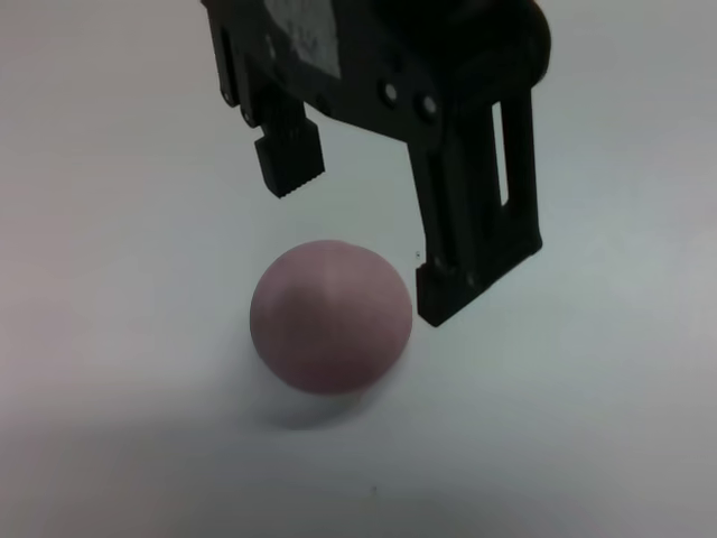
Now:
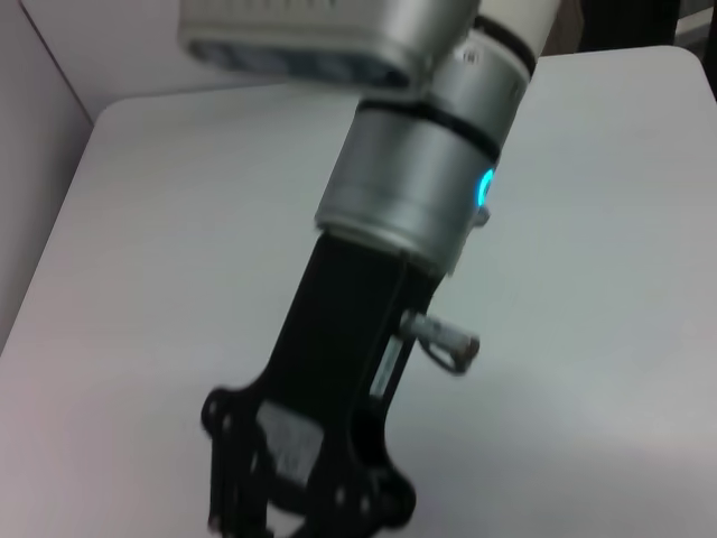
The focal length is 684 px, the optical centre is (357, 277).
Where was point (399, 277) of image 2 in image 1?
moved
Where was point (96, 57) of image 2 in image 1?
out of view
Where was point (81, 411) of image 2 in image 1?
out of view
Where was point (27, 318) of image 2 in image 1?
out of view
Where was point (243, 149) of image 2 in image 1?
out of view
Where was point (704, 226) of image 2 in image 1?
out of view
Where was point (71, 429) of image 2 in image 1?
out of view
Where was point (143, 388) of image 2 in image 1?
out of view
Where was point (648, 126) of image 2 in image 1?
out of view
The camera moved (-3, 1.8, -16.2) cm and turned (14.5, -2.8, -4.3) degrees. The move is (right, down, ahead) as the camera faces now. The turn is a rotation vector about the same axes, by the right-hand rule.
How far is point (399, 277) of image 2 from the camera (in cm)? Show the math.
In image 1: it moved, so can't triangulate
Depth by eye ~ 26.6 cm
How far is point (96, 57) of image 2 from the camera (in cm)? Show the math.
In image 1: out of view, so can't triangulate
Depth by eye ~ 82.1 cm
